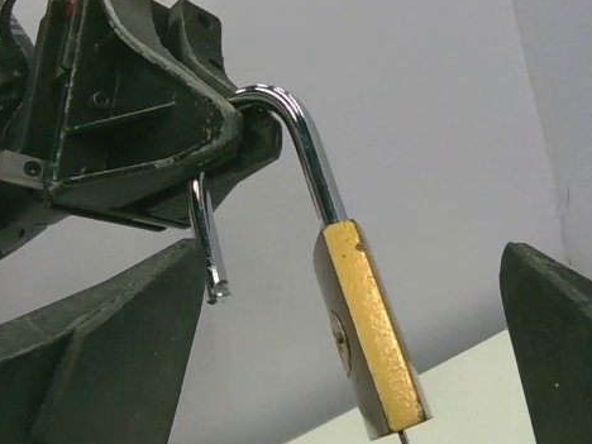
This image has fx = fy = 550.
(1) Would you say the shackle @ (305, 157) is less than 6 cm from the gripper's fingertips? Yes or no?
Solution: Yes
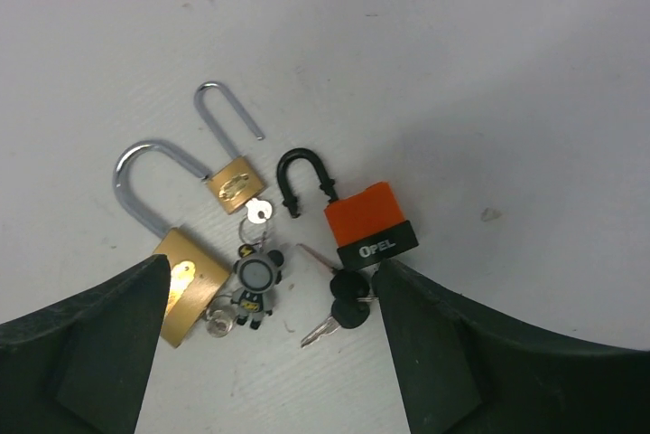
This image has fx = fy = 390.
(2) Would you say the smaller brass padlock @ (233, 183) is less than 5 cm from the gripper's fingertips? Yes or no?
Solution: No
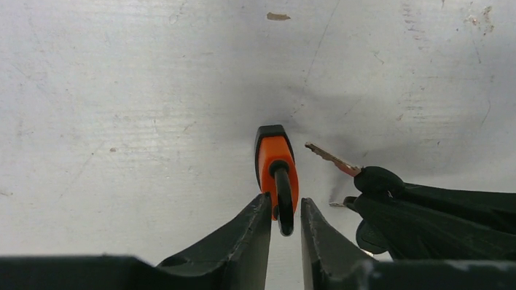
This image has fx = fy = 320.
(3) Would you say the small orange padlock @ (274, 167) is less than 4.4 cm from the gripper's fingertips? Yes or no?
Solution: Yes
